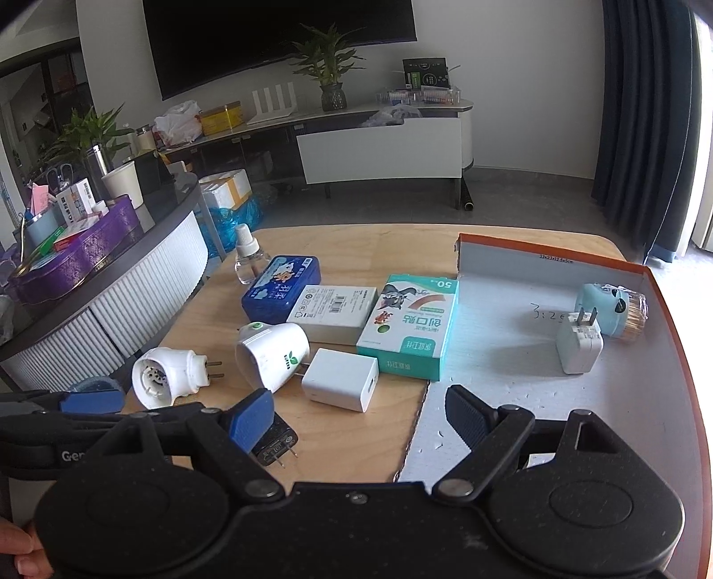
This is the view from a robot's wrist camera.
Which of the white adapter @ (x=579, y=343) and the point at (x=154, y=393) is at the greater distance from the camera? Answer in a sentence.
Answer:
Ranking the white adapter @ (x=579, y=343) and the point at (x=154, y=393) by depth, the farther comes out as the point at (x=154, y=393).
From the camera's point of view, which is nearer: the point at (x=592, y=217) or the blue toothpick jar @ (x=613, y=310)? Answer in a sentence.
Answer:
Looking at the point at (x=592, y=217) and the blue toothpick jar @ (x=613, y=310), the camera sits closer to the blue toothpick jar @ (x=613, y=310).
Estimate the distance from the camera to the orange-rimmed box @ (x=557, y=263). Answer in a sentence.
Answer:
From the viewpoint of this photo, the orange-rimmed box @ (x=557, y=263) is 30.0 centimeters away.
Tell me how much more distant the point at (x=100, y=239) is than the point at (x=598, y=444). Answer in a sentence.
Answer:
Along the depth axis, the point at (x=100, y=239) lies beyond the point at (x=598, y=444) by 33.5 centimeters.
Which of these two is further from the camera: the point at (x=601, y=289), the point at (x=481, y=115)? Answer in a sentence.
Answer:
As for the point at (x=601, y=289) and the point at (x=481, y=115), the farther away is the point at (x=481, y=115).
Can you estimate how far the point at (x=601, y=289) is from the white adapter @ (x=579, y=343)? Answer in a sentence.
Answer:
The direct distance between the white adapter @ (x=579, y=343) and the point at (x=601, y=289) works out to 7.3 centimeters.
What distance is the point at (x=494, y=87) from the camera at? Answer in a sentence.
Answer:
The depth of the point at (x=494, y=87) is 113.8 centimeters.
